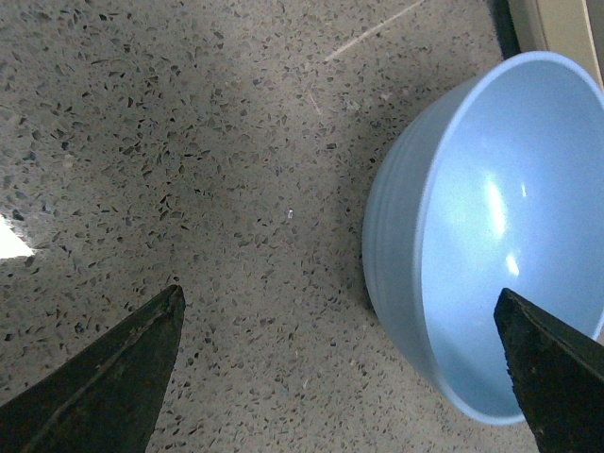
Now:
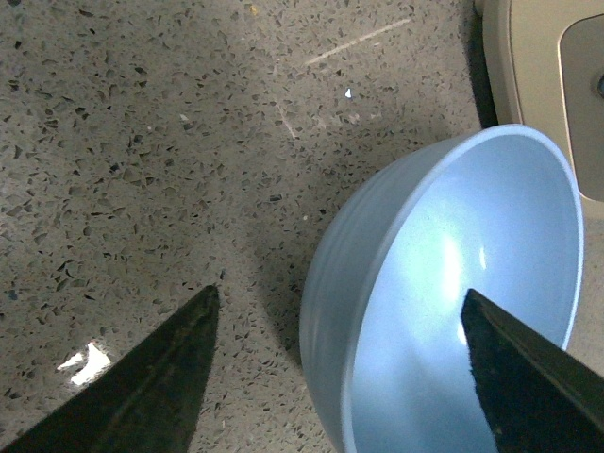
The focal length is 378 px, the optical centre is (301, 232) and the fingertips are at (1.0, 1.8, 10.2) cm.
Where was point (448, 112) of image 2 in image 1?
[479, 70]
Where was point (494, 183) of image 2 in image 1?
[524, 116]
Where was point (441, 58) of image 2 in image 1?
[468, 20]
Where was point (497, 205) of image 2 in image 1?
[530, 137]
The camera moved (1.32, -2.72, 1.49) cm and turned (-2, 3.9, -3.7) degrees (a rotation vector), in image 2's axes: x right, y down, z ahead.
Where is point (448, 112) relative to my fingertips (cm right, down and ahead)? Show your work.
Same point in image 1: (479, 70)
Lens distortion: small
Corrected for the turn = (479, 70) rotated by (2, -3.9, 3.7) degrees = (461, 70)
Shift in y = 70 - 112 = -42 px
Pixels from centre = 70 - 232 = -162 px
Depth = (focal length · move down - pixels from centre · move ahead) / shift = (378 · (-2.72) - (-162) · 1.49) / (-42) = (-1028.16 - (-241.38)) / (-42) = -786.78 / (-42) = 18.7 cm
Right of the camera = (x - centre x) · depth / focal length = (448 - 301) · 18.7 / 378 = 7.3 cm
Down from the camera = (y - centre y) · depth / focal length = (112 - 232) · 18.7 / 378 = -5.9 cm
Offset = (right, down, depth) - fingertips = (7.3, -5.9, 18.7) - (1.0, 1.8, 10.2) = (6.3, -7.7, 8.5) cm
Is that point where the fingertips would close? no
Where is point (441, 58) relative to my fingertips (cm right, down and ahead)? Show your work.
Same point in image 1: (468, 20)
Lens distortion: small
Corrected for the turn = (468, 20) rotated by (2, -3.9, 3.7) degrees = (454, 19)
Shift in y = 19 - 58 = -39 px
Pixels from centre = 19 - 232 = -213 px
Depth = (focal length · move down - pixels from centre · move ahead) / shift = (378 · (-2.72) - (-213) · 1.49) / (-39) = (-1028.16 - (-317.37)) / (-39) = -710.79 / (-39) = 18.2 cm
Right of the camera = (x - centre x) · depth / focal length = (441 - 301) · 18.2 / 378 = 6.7 cm
Down from the camera = (y - centre y) · depth / focal length = (58 - 232) · 18.2 / 378 = -8.4 cm
Offset = (right, down, depth) - fingertips = (6.7, -8.4, 18.2) - (1.0, 1.8, 10.2) = (5.7, -10.2, 8.0) cm
Is that point where the fingertips would close? no
